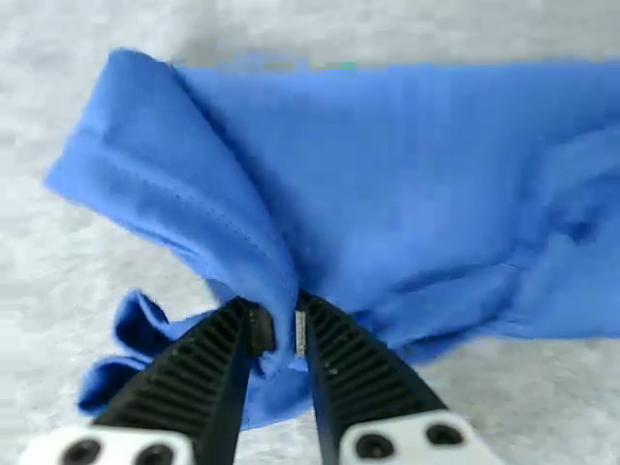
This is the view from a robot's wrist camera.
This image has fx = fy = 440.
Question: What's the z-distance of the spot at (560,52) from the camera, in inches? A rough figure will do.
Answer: It's 6 inches away.

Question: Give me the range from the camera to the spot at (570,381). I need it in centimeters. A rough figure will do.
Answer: About 22 centimeters from the camera.

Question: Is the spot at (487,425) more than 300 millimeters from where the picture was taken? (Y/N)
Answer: N.

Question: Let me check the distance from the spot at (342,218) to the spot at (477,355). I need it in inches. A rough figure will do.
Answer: Somewhere around 4 inches.

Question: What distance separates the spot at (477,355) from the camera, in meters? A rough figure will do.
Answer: 0.21 meters from the camera.

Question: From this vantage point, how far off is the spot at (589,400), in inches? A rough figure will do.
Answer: That's 9 inches.

